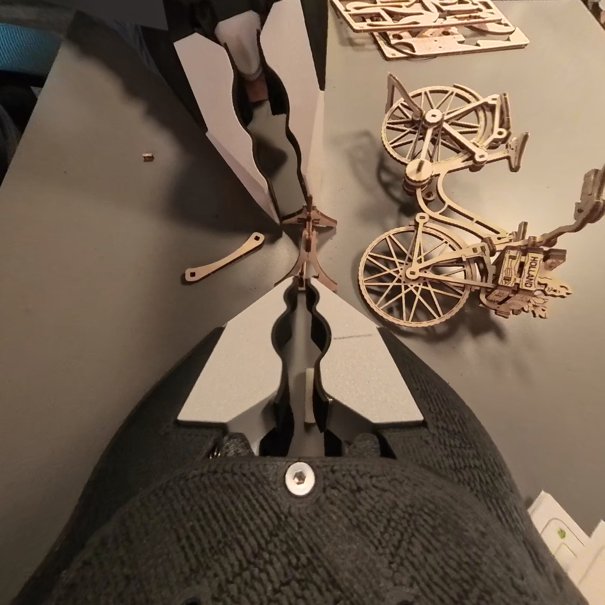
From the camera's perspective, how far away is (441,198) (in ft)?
0.543

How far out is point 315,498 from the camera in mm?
47

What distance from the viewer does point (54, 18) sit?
50.75 inches

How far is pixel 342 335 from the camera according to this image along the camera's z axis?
0.092m

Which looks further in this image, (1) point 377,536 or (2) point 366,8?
(2) point 366,8

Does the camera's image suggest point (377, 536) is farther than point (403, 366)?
No

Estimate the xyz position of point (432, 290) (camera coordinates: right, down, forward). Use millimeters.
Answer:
(78, -7, 153)

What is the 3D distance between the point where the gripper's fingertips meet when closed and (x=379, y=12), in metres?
0.320

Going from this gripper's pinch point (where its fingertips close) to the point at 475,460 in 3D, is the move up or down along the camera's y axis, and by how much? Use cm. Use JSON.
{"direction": "down", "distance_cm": 4.9}

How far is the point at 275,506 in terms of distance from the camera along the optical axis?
0.046 meters

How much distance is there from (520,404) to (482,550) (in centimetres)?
14.3

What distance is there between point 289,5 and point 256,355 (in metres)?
0.172

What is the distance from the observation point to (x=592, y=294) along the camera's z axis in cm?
17.4

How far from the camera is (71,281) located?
154 millimetres

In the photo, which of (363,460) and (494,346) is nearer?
(363,460)

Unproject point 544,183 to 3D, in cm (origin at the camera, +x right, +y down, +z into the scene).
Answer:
(19.6, -9.6, 20.6)

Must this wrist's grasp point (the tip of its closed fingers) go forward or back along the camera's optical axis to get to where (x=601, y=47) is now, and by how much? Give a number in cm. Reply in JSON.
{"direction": "forward", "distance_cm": 12.9}

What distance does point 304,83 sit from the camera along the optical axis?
138 mm

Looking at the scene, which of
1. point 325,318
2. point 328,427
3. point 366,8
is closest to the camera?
point 328,427

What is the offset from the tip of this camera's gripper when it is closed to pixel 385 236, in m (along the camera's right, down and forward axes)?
(0.055, -0.030, 0.014)

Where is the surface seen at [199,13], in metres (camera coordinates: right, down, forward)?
(-0.051, -0.145, 0.127)

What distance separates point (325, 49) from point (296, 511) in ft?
0.629

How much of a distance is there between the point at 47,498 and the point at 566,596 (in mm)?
183

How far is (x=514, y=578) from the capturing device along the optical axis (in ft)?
0.127

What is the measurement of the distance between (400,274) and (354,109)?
0.166 m

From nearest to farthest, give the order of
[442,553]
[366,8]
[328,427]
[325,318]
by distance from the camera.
[442,553] < [328,427] < [325,318] < [366,8]

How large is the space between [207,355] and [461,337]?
0.150 metres
